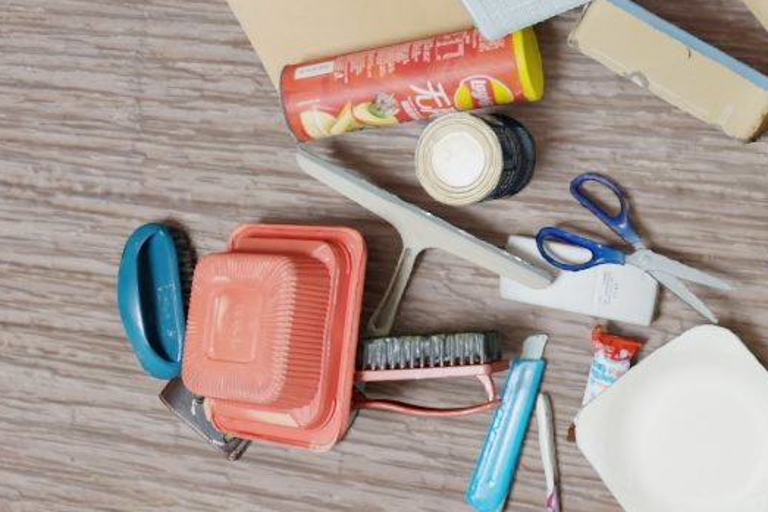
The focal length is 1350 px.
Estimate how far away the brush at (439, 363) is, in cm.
111.8
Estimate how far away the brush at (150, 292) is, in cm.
121.3
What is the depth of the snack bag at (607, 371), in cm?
112.6
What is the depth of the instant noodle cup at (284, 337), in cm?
112.2
